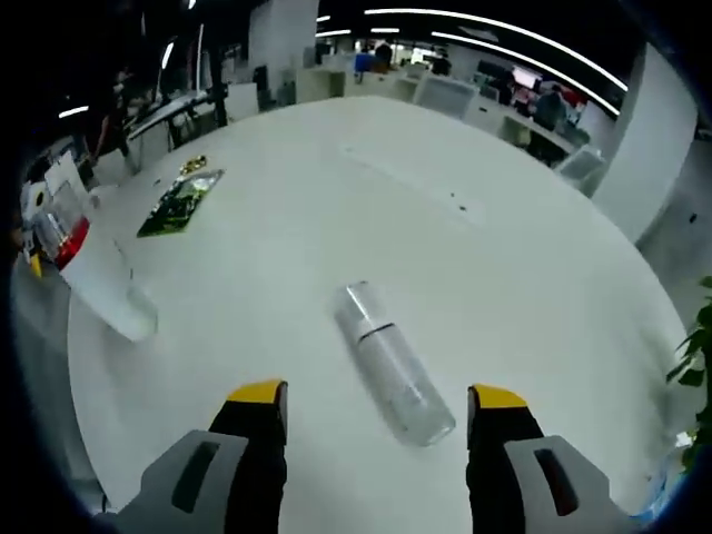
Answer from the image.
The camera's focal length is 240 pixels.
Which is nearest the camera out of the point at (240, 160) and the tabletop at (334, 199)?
The tabletop at (334, 199)
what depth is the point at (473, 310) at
0.201 m
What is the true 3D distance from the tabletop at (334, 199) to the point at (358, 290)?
0.156 m
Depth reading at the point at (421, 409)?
0.122 m
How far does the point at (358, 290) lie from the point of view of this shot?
0.171 m
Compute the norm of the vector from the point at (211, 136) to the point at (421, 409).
0.738 m
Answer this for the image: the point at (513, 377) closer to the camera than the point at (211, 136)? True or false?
True
